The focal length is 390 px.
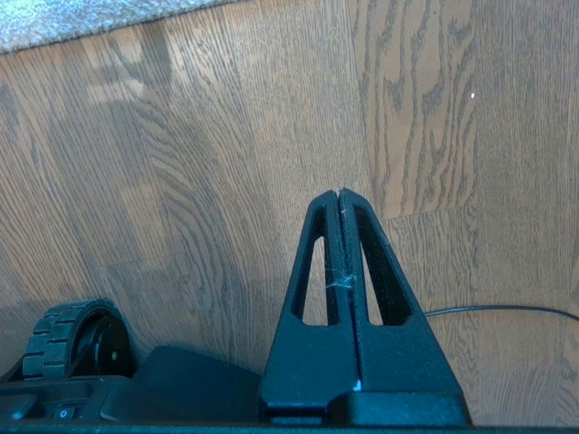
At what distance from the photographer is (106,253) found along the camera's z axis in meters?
0.525

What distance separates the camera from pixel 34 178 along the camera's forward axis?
0.485m

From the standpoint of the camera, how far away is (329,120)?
436 mm

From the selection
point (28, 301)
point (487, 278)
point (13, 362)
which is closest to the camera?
point (487, 278)

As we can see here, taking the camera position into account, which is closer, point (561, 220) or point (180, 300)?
point (561, 220)

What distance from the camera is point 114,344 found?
21.18 inches

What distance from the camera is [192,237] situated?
19.95 inches

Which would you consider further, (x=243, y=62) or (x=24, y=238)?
(x=24, y=238)

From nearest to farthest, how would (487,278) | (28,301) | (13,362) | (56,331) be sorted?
(56,331)
(487,278)
(28,301)
(13,362)

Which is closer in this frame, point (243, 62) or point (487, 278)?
point (243, 62)

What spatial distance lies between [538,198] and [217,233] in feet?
1.318

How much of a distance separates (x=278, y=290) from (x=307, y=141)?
21.0cm

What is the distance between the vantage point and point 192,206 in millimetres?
489

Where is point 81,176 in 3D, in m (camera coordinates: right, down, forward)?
(-0.252, -0.049, 0.481)

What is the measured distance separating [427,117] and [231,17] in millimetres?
235

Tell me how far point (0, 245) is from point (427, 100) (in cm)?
56.9

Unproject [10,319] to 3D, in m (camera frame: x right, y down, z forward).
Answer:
(-0.406, 0.150, 0.580)

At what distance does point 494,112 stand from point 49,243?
1.882 ft

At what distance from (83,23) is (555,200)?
56.7 centimetres

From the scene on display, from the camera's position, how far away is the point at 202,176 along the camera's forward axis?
0.472m

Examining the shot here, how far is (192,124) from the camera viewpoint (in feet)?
1.467

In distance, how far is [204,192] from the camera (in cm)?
48.0

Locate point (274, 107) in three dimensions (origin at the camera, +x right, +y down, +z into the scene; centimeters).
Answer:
(-1.6, -12.1, 43.3)
